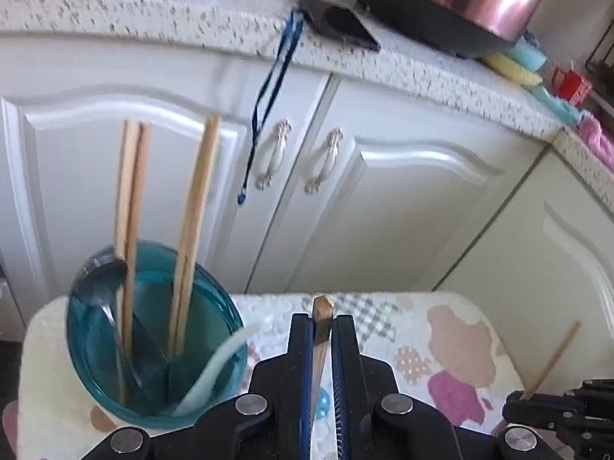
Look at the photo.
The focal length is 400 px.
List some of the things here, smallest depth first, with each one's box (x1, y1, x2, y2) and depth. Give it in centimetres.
- teal plastic container: [66, 241, 247, 430]; 28.1 cm
- teal plastic container: [502, 32, 547, 73]; 60.4 cm
- red mug: [551, 66, 592, 108]; 79.8 cm

